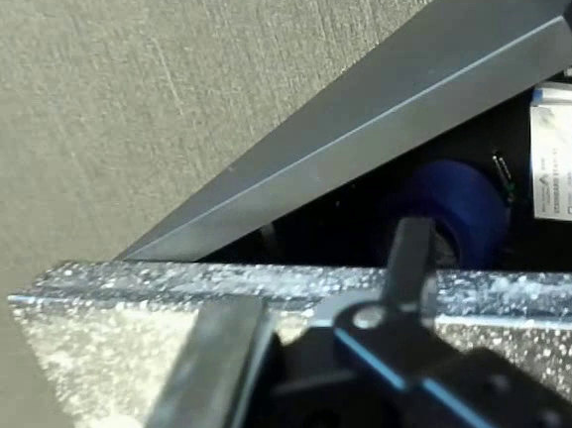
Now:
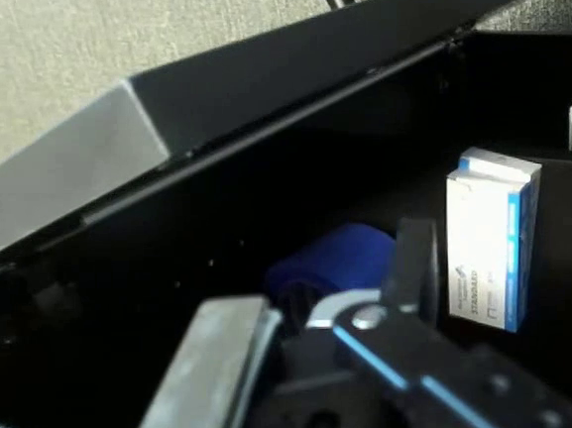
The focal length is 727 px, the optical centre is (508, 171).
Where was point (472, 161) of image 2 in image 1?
[545, 91]
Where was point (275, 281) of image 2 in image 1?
[384, 213]
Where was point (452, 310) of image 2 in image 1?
[537, 214]
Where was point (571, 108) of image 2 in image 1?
hidden
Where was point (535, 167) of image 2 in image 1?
out of view
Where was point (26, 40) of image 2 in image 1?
out of view
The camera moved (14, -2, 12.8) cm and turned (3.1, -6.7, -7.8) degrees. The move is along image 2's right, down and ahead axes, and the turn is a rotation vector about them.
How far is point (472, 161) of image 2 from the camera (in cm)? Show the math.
Match in image 1: (545, 91)
Lens distortion: small
Corrected for the turn = (545, 91) rotated by (-3.1, 6.7, 7.8) degrees = (639, 141)
Shift in x = 639 - 472 = 167 px
Pixels from centre = 639 - 508 = 131 px
Depth = (focal length * move right - pixels from centre * move ahead) / shift = (727 * 14 - 131 * 12.8) / 167 = (10178 - 1676.8) / 167 = 8501.2 / 167 = 50.9 cm
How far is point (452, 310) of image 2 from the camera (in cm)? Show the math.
Match in image 1: (537, 214)
Lens distortion: small
Corrected for the turn = (537, 214) rotated by (-3.1, 6.7, 7.8) degrees = (614, 264)
Shift in x = 614 - 452 = 162 px
Pixels from centre = 614 - 508 = 106 px
Depth = (focal length * move right - pixels from centre * move ahead) / shift = (727 * 14 - 106 * 12.8) / 162 = (10178 - 1356.8) / 162 = 8821.2 / 162 = 54.5 cm
